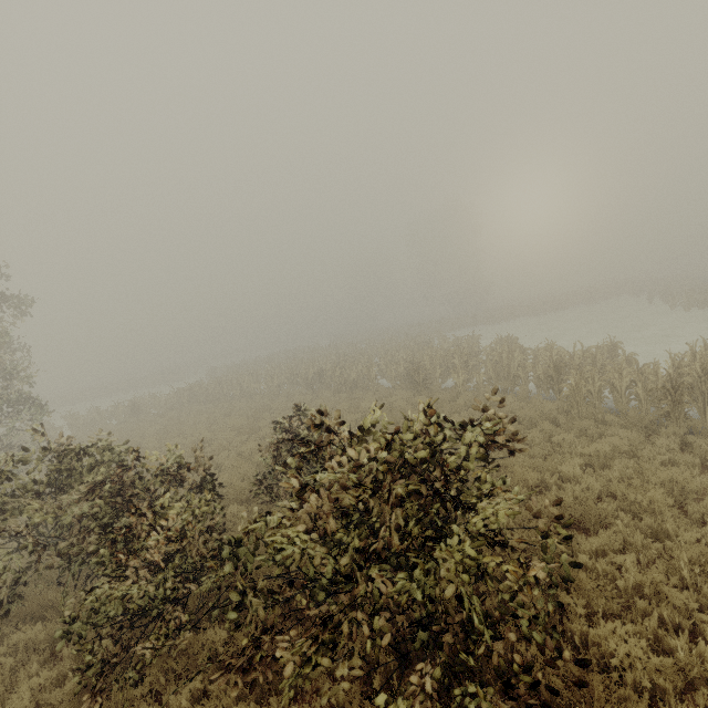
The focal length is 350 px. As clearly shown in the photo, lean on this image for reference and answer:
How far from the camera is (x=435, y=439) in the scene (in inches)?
181

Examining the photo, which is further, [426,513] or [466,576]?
[426,513]

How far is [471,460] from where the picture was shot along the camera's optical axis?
4.13 m

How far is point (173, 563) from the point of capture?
16.8 feet

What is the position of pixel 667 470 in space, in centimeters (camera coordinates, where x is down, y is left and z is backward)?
(227, -610, -689)

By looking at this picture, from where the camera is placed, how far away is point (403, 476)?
14.4 ft

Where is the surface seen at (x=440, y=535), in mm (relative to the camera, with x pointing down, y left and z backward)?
(1923, -918, -3740)

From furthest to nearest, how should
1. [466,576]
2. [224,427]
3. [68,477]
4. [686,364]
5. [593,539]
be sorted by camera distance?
1. [224,427]
2. [686,364]
3. [68,477]
4. [593,539]
5. [466,576]

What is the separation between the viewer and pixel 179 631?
5.70m

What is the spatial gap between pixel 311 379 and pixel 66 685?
65.2 ft

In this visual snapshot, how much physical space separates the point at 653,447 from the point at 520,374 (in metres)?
6.85

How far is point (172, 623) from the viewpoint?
498 cm

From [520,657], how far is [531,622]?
1.11ft

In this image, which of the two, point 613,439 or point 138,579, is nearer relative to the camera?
point 138,579

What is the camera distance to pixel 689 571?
17.5ft

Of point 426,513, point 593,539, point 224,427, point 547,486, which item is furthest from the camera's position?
point 224,427

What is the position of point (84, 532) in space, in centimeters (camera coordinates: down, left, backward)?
(321, 484, -636)

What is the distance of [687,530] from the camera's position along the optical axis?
601 centimetres

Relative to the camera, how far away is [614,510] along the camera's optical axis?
6.99 metres

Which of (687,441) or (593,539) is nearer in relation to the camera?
(593,539)
